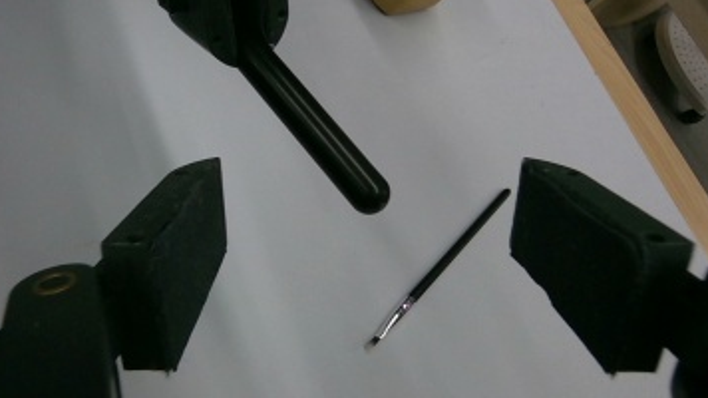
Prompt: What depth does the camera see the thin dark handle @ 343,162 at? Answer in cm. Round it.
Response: 12 cm

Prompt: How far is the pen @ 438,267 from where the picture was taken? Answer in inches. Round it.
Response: 10 in

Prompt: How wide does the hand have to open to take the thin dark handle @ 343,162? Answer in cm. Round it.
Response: 1 cm

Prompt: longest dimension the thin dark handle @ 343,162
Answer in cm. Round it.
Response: 6 cm

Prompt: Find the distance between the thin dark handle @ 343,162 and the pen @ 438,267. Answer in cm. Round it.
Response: 16 cm

